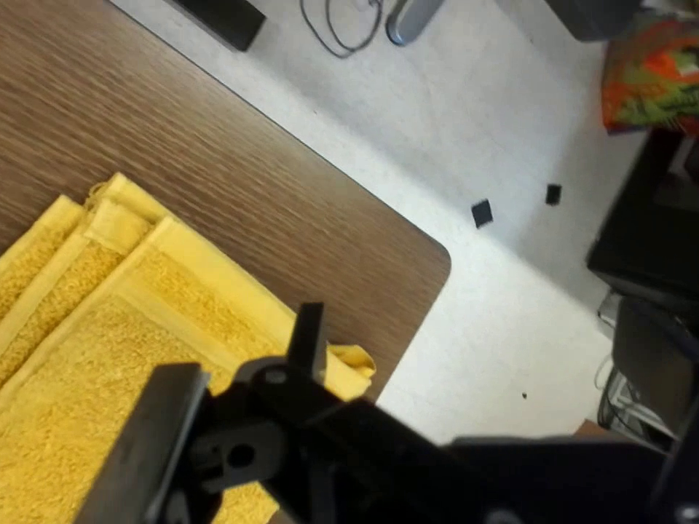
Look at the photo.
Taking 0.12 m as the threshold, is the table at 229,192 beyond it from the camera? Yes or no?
Yes
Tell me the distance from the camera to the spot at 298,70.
About 1.01 m
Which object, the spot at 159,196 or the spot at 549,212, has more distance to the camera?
The spot at 549,212
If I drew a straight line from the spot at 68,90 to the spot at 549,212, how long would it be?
About 1.28 m
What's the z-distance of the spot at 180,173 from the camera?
About 0.27 m
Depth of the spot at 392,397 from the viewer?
About 1.31 m
